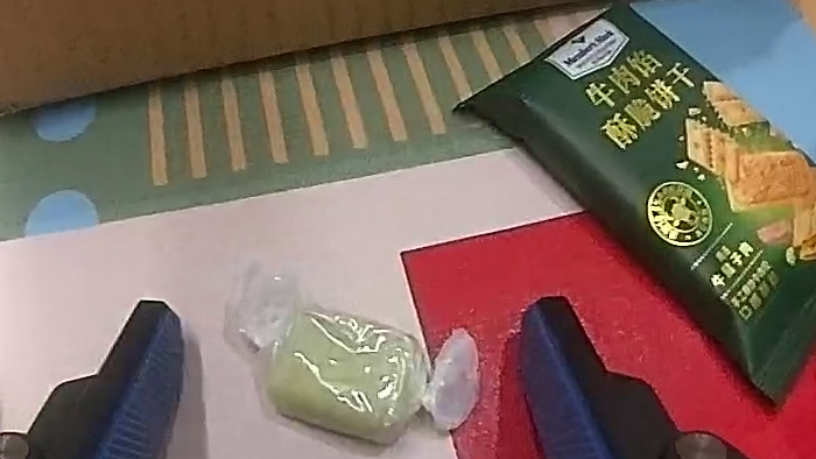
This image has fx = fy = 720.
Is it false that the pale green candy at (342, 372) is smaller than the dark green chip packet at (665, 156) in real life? No
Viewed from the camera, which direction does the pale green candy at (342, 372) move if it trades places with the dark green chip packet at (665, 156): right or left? Right
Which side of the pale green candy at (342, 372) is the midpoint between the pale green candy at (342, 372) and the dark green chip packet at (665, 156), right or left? Right
